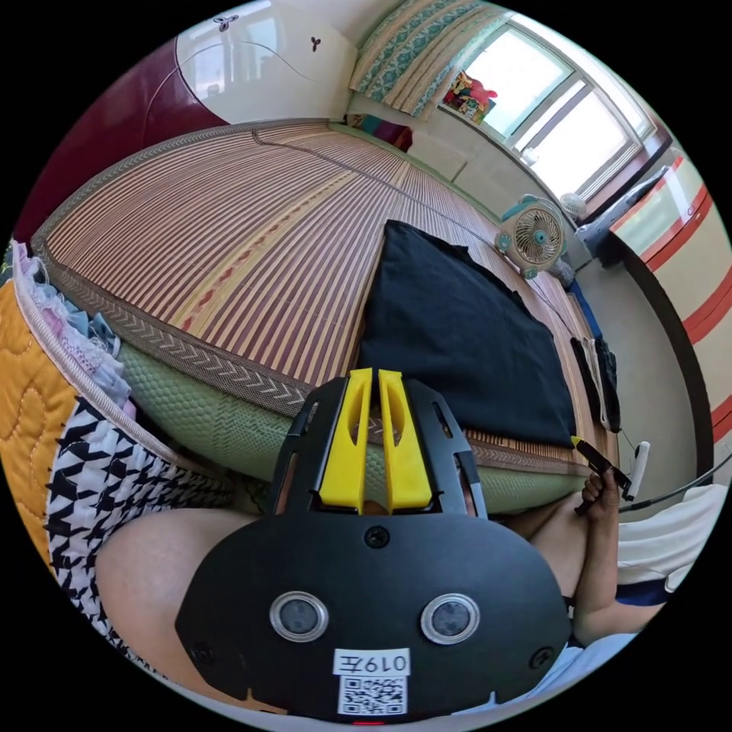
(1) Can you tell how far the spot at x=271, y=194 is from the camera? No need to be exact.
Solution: Looking through the camera, the spot at x=271, y=194 is about 33 centimeters away.
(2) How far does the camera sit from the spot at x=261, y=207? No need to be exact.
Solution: Looking through the camera, the spot at x=261, y=207 is about 31 centimeters away.
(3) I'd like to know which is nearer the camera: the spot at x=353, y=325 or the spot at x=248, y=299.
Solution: Of the spot at x=353, y=325 and the spot at x=248, y=299, the camera is closer to the spot at x=248, y=299.
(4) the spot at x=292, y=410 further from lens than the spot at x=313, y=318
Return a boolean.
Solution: false
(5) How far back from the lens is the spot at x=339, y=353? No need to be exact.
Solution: The camera's distance to the spot at x=339, y=353 comes out to 26 centimeters.
